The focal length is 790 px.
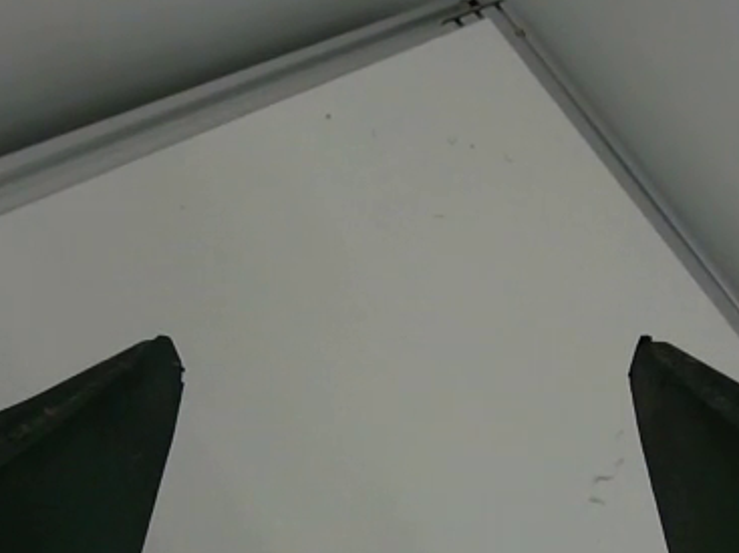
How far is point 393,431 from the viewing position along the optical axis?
0.492m

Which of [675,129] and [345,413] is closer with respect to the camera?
[345,413]

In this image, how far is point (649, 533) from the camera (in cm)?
53.4

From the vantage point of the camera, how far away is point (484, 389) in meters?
0.531

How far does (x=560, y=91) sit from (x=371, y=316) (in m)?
0.341

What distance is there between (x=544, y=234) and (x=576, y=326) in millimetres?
79

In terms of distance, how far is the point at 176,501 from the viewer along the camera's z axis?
16.77 inches

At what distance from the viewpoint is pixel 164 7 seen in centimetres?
56.5

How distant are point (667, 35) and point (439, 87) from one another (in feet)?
0.688

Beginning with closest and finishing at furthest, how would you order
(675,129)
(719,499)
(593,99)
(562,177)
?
(719,499), (562,177), (675,129), (593,99)

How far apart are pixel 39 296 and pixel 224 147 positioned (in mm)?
154

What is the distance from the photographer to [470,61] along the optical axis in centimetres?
66.6

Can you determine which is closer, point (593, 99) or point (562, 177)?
point (562, 177)

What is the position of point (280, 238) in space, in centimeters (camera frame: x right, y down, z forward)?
(-5.7, -2.5, 51.9)

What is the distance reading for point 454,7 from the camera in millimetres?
725

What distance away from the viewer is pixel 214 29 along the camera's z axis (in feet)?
2.076

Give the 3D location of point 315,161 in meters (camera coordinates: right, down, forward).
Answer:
(-0.037, -0.080, 0.556)

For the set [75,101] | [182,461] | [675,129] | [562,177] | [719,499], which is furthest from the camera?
[675,129]

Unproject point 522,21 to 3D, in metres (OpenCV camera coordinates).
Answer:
(0.150, -0.250, 0.755)

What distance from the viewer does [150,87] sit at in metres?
0.648

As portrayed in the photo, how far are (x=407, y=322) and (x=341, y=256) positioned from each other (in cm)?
6.3

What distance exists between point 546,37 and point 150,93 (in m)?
0.372
